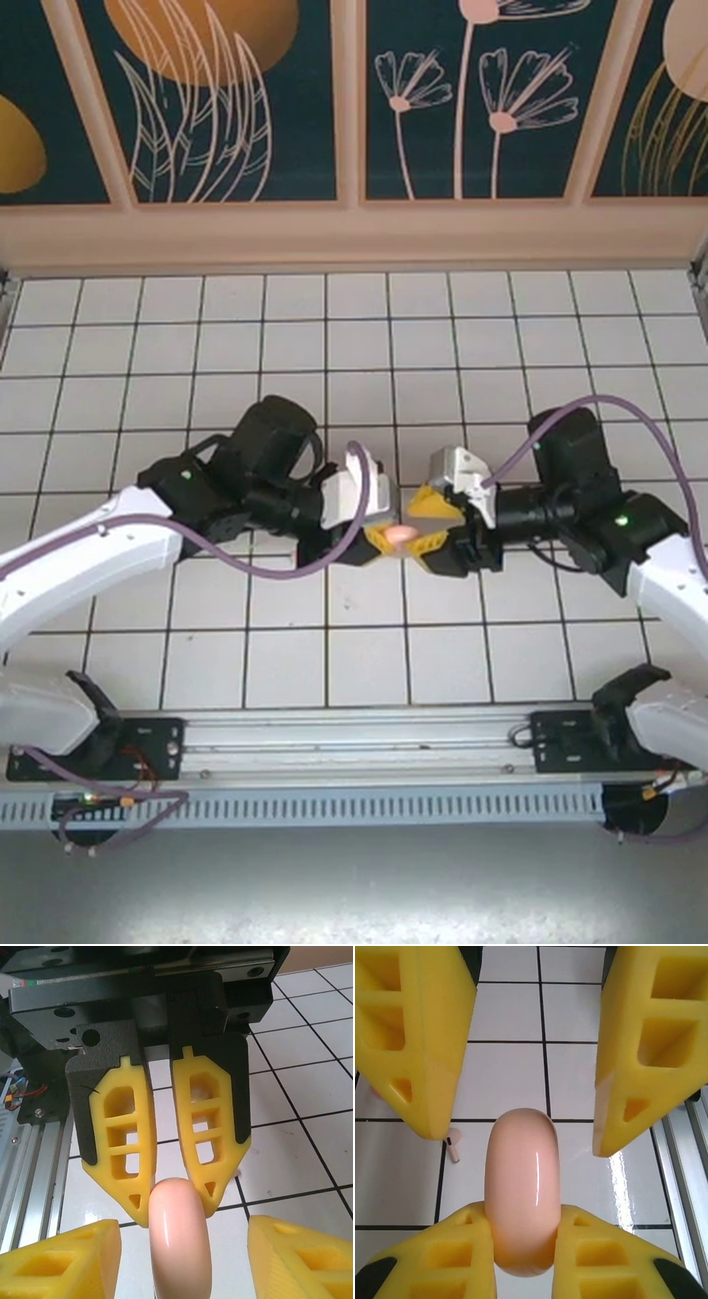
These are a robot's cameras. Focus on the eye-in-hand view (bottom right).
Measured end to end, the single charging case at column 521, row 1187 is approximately 2 inches.
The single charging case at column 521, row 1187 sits 3 inches from the camera.
